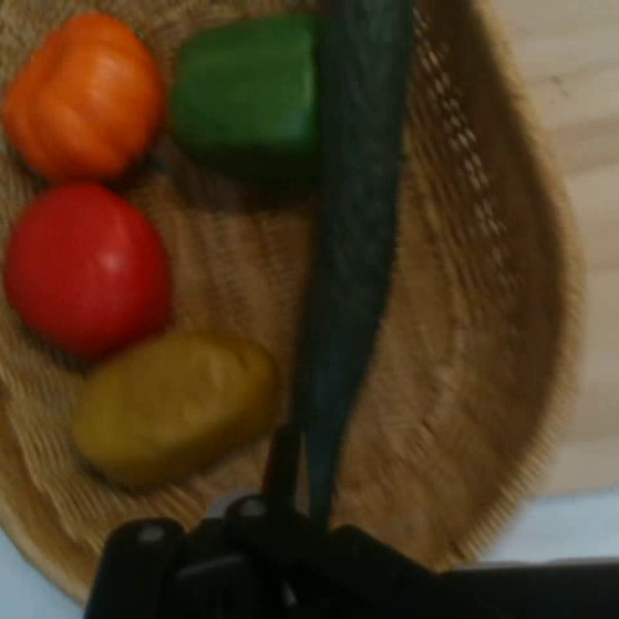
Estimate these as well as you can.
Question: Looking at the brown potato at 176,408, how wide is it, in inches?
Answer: 2.5 in

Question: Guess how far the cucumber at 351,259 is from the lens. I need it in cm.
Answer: 31.7 cm

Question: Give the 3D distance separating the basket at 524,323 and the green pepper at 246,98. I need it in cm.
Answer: 15.1 cm

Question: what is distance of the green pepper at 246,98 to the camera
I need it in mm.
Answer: 335 mm

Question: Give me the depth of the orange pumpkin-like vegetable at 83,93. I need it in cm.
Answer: 34.6 cm

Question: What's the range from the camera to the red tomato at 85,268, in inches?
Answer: 13.0 in

